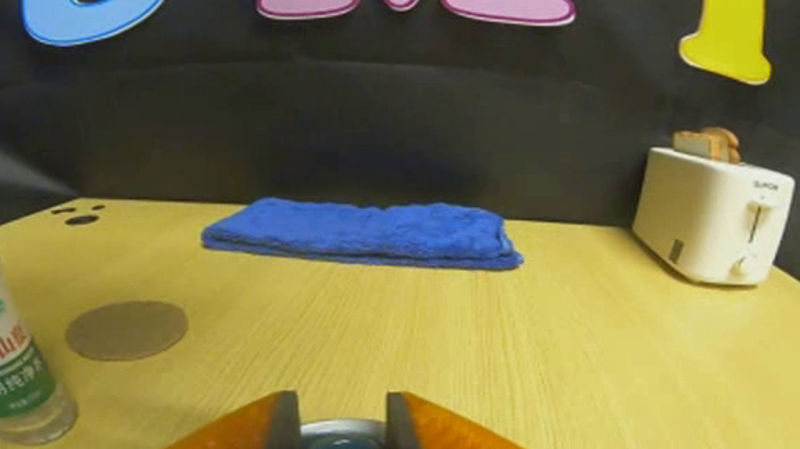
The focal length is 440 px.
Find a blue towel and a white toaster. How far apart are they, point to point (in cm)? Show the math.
Blue towel: pixel (409, 234), depth ≈ 54.0 cm
White toaster: pixel (709, 217), depth ≈ 37.2 cm
Offset in the image plane ≈ 33.3 cm
Depth offset = 54.0 - 37.2 = 16.8 cm
Distance = √(offset in the image plane² + depth offset²) = √(33.3² + 16.8²) = 37.3 cm
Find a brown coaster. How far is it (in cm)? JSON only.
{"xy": [126, 330], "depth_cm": 34.1}
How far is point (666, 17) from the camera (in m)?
0.419
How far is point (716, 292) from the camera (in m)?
0.377
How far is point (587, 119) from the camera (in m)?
0.540
